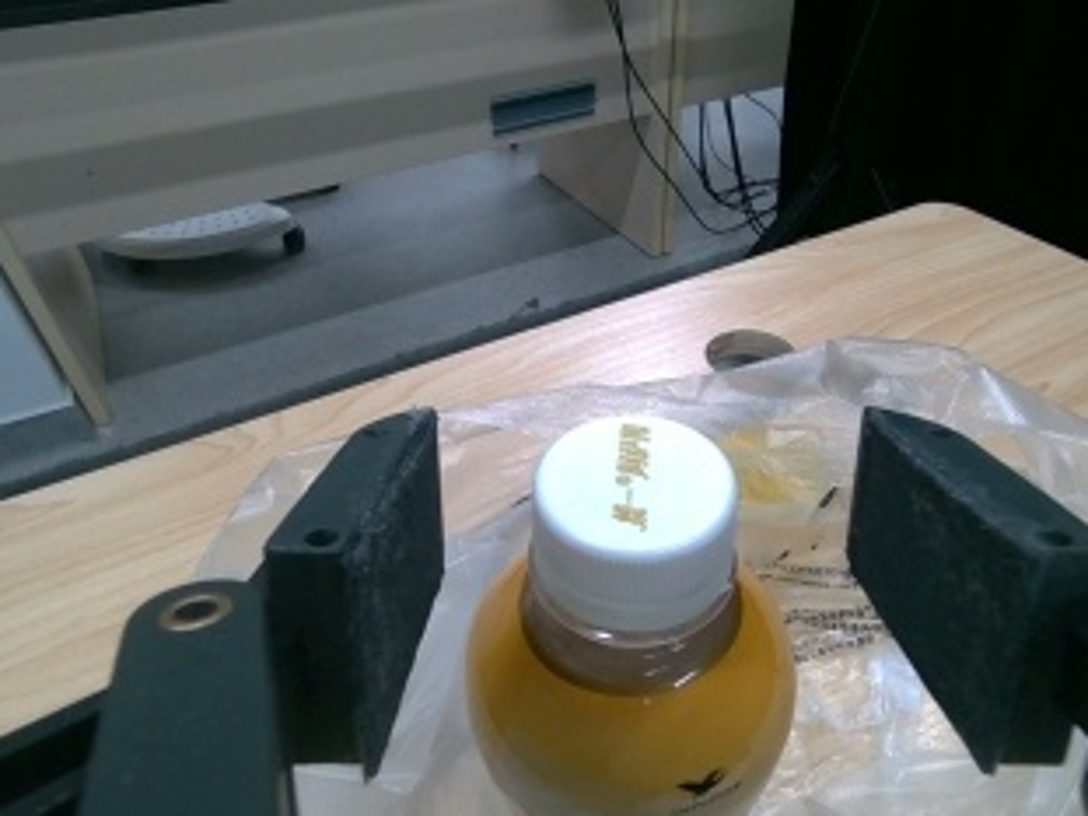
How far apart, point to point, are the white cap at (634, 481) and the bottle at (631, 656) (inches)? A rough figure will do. 1 in.
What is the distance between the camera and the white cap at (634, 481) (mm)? 108 mm.
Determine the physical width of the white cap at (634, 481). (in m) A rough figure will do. 0.03 m.
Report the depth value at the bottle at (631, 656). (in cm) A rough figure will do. 11 cm.
